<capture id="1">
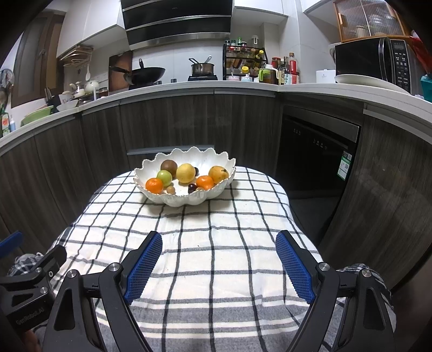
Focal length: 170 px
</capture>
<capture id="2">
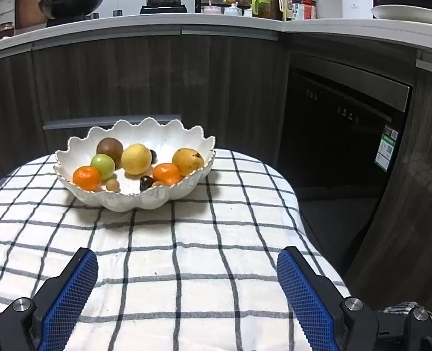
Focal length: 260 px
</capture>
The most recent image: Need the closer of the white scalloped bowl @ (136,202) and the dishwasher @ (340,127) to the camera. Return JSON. {"estimate": "white scalloped bowl"}
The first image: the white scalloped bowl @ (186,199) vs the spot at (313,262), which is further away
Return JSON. {"estimate": "white scalloped bowl @ (186,199)"}
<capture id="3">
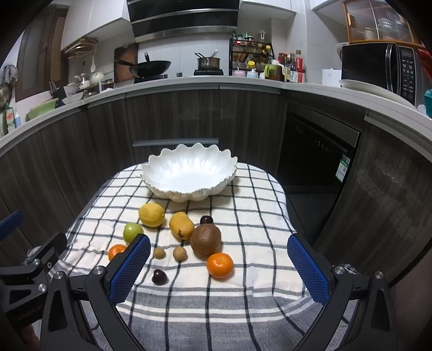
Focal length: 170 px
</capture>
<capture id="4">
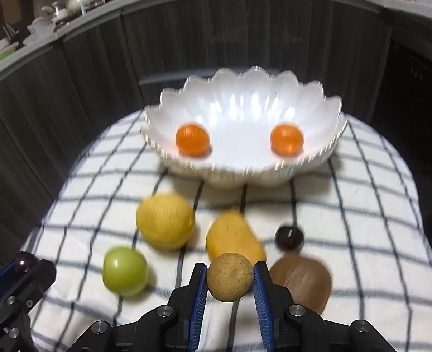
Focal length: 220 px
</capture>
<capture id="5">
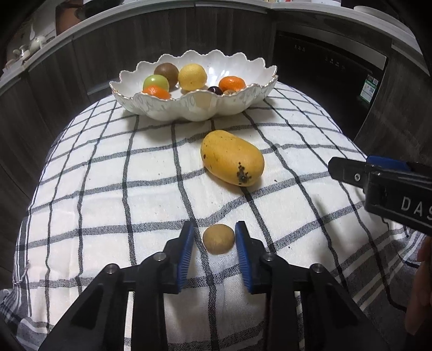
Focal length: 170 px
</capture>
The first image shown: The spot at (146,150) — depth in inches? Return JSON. {"estimate_in": 38.5}
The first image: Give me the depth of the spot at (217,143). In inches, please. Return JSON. {"estimate_in": 38.6}
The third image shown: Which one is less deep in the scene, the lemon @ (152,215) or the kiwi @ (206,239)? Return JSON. {"estimate": "kiwi"}
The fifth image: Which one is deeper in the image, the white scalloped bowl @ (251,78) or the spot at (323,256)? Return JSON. {"estimate": "white scalloped bowl @ (251,78)"}
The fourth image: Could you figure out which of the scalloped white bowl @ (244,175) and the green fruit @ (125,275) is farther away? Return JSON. {"estimate": "scalloped white bowl"}
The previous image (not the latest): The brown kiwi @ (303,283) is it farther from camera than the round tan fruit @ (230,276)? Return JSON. {"estimate": true}
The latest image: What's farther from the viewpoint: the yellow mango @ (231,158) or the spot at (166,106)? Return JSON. {"estimate": "spot at (166,106)"}
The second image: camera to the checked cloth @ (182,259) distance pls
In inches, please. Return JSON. {"estimate_in": 12.3}
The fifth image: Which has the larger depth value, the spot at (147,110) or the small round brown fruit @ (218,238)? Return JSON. {"estimate": "spot at (147,110)"}
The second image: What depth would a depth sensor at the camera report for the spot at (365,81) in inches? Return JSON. {"estimate_in": 19.3}
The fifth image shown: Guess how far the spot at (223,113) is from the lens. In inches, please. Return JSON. {"estimate_in": 8.0}
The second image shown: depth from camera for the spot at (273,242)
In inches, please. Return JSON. {"estimate_in": 13.8}
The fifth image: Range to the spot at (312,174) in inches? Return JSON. {"estimate_in": 6.7}
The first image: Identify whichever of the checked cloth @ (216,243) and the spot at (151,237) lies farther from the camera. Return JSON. {"estimate": "checked cloth @ (216,243)"}
